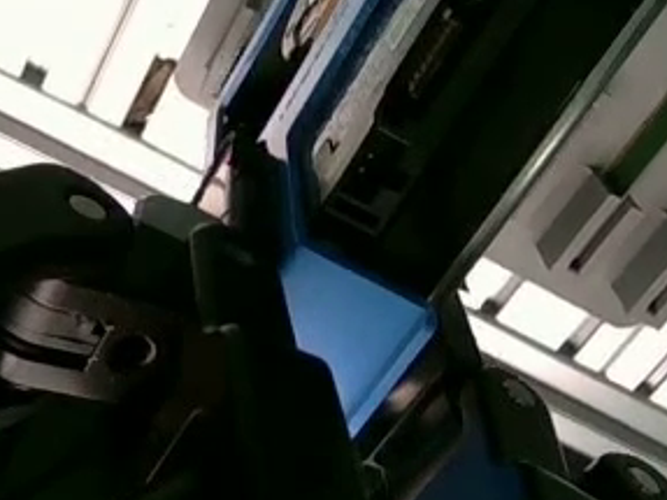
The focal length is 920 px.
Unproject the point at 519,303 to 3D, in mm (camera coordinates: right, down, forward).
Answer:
(74, 22, 378)

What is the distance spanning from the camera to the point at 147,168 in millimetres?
346

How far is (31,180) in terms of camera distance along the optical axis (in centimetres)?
10.7

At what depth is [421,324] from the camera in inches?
5.01

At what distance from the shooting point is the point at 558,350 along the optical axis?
39.1 cm

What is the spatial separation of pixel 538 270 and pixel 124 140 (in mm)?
165

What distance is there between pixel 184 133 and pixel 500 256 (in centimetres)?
12.8

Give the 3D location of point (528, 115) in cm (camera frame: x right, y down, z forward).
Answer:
(2.5, -1.7, 12.3)

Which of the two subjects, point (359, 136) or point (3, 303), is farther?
point (359, 136)

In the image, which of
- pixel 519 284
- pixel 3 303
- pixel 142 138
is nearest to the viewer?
pixel 3 303

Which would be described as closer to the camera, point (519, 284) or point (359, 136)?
point (359, 136)

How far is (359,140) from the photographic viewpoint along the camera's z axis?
12.8 centimetres

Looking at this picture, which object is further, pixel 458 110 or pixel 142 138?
pixel 142 138

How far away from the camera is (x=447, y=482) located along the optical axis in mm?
114

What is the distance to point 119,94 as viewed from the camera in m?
0.332

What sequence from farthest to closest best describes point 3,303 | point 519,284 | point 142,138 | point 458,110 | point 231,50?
1. point 519,284
2. point 142,138
3. point 231,50
4. point 458,110
5. point 3,303

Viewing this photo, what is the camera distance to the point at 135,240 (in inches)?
4.47

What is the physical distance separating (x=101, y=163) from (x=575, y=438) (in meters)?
0.234

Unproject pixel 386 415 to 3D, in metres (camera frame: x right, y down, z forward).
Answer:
(0.008, 0.024, 0.134)

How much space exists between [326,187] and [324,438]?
0.166 ft

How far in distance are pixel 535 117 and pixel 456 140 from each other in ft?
0.034

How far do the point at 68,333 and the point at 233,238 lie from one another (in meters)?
0.027

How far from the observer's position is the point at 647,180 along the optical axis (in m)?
0.342
